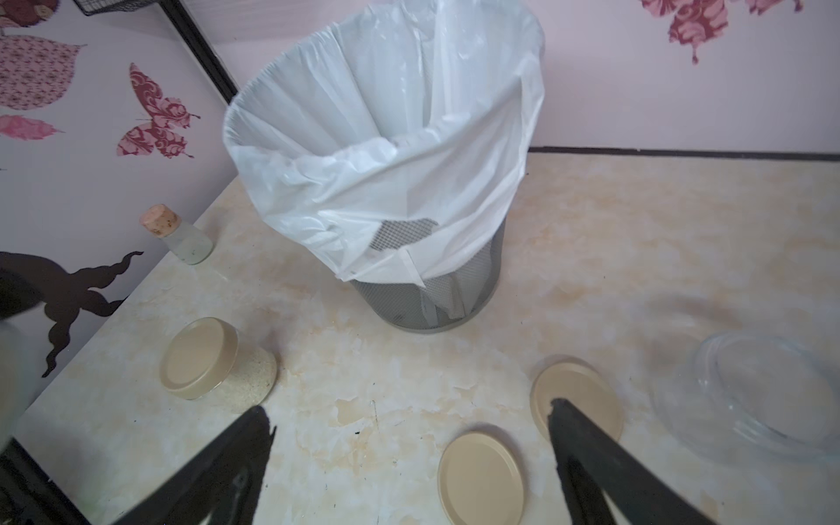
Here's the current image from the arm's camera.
the empty-looking jar near (217,369) camera distance:
323 millimetres
the empty-looking jar near (217,369) lateral offset from jaws:
left: 213 millimetres
